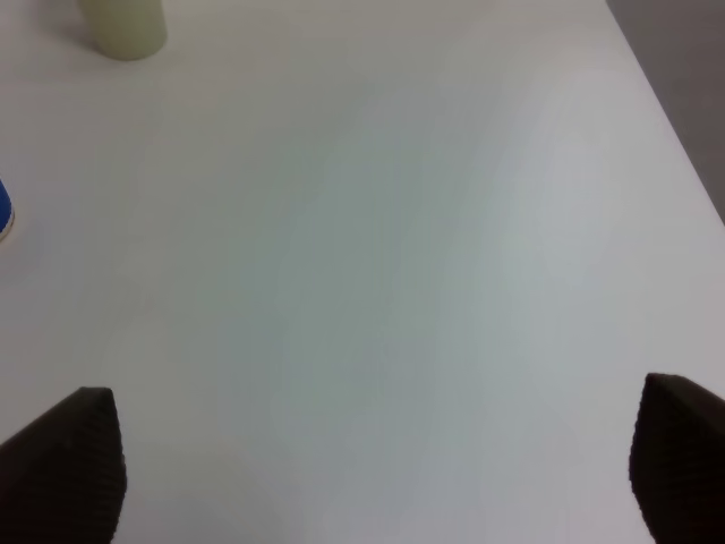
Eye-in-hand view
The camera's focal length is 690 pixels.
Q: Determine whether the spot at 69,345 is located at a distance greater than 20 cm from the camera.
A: Yep
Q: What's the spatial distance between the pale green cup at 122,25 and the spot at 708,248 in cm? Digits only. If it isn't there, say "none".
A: 41.6
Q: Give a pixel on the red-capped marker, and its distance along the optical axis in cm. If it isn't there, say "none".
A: none
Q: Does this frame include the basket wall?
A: Nope
